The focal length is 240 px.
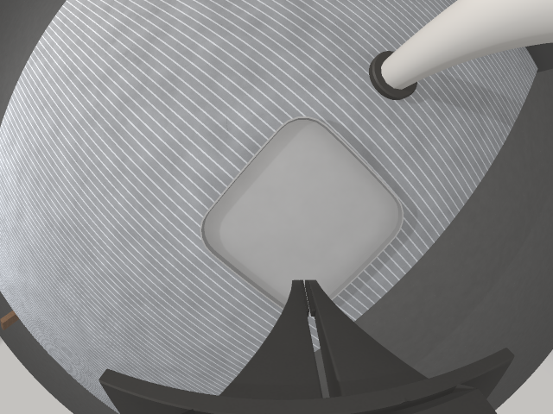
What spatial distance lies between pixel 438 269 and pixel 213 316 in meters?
1.192

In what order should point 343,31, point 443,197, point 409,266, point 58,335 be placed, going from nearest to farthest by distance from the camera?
1. point 343,31
2. point 443,197
3. point 409,266
4. point 58,335

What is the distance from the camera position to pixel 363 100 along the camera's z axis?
1.196 feet

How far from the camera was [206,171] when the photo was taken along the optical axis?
0.393 metres

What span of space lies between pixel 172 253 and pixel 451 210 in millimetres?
554

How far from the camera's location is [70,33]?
329mm

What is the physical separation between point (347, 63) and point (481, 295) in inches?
65.81

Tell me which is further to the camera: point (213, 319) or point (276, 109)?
point (213, 319)

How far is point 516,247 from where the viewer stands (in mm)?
1050

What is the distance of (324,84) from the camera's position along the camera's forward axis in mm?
361

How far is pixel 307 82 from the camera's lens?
0.361 metres

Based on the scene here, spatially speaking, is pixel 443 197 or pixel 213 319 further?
pixel 213 319

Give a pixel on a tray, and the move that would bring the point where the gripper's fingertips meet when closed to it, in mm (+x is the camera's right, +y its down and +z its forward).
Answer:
(301, 214), offset (27, -31, 268)

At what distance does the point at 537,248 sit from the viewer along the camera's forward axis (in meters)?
1.051

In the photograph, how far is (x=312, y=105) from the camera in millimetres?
369

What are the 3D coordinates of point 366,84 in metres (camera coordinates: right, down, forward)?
(0.155, -0.211, 0.358)

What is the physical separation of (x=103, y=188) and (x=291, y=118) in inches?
15.41

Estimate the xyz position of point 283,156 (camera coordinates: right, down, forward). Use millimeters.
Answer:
(12, -81, 383)
